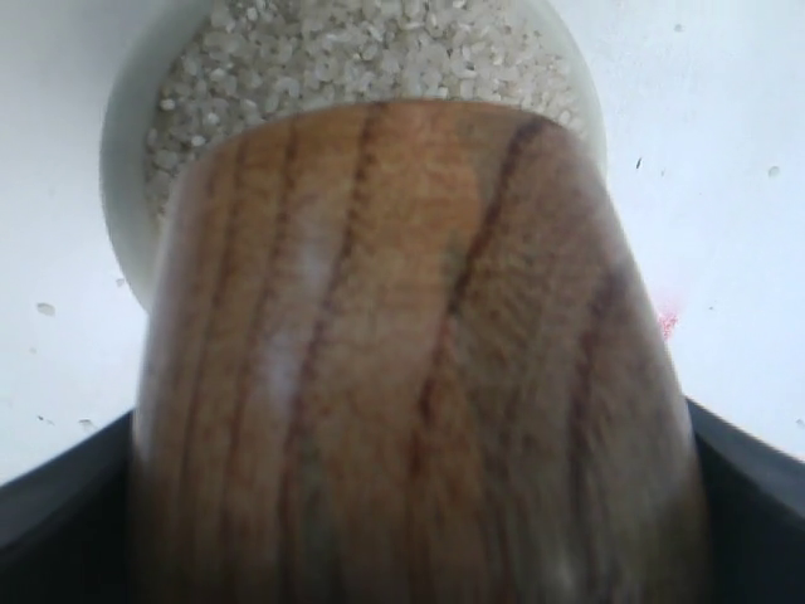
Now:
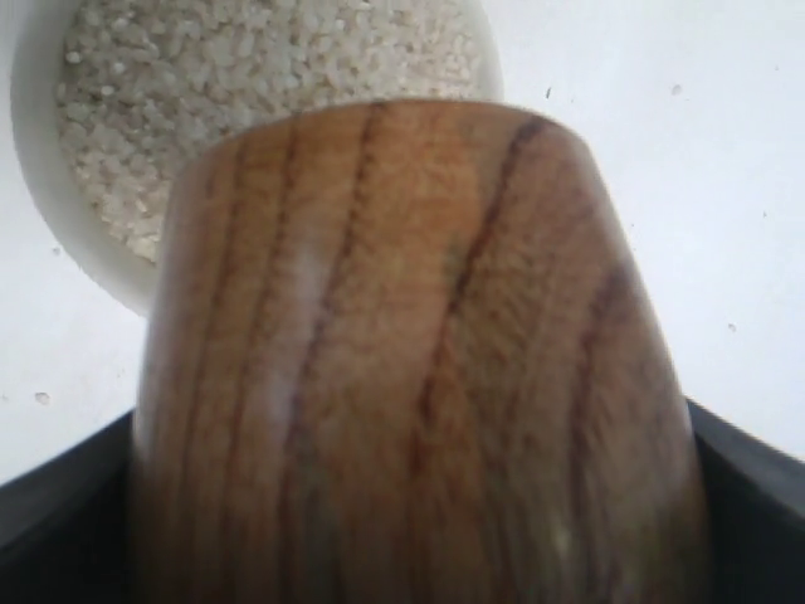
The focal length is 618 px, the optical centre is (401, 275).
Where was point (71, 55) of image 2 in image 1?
[165, 102]
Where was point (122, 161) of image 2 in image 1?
hidden
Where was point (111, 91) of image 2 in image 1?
[201, 141]
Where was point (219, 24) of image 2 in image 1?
[320, 83]
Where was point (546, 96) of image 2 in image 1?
[637, 166]
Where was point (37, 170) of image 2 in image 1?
[117, 215]
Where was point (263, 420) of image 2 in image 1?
moved
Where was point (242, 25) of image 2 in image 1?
[342, 87]
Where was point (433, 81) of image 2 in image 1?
hidden
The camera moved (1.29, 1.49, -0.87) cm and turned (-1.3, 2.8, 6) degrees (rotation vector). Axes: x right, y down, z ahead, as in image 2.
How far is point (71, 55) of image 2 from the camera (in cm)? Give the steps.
Same point in image 1: (165, 102)
Lens distortion: small
With the camera's turn undone = (165, 102) rotated by (1.3, -2.8, -6) degrees = (110, 111)
Parallax in y = 111 - 55 = 56 px
Pixels from centre = 111 - 275 = -164 px
Depth = (focal length * move down - pixels from centre * move ahead) / parallax = (618 * 1.49 - (-164) * (-0.87)) / 56 = (920.82 - 142.68) / 56 = 778.14 / 56 = 13.9 cm
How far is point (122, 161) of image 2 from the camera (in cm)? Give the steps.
Same point in image 1: hidden, so can't triangulate
Depth by eye ~ 15.3 cm
